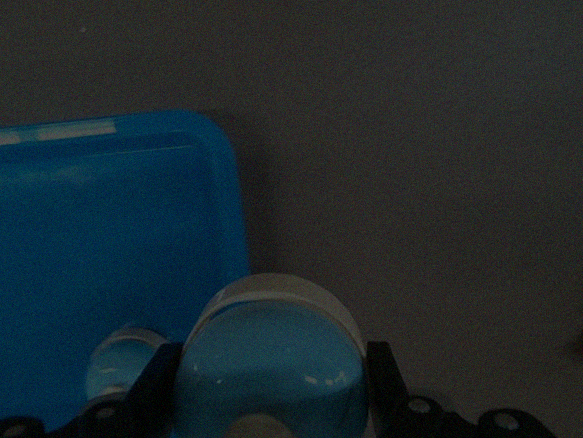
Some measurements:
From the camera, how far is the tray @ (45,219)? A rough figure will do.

33 cm

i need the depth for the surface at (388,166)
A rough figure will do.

31 cm

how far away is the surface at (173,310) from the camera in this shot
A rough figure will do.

34 cm

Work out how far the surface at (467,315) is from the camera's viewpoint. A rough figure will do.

33 cm

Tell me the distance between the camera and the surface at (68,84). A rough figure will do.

31 cm

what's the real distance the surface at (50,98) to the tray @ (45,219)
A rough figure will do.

9 cm

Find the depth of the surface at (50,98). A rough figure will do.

31 cm

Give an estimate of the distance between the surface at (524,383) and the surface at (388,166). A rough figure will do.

20 cm

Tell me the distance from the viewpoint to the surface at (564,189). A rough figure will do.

31 cm

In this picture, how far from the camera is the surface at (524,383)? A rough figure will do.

34 cm

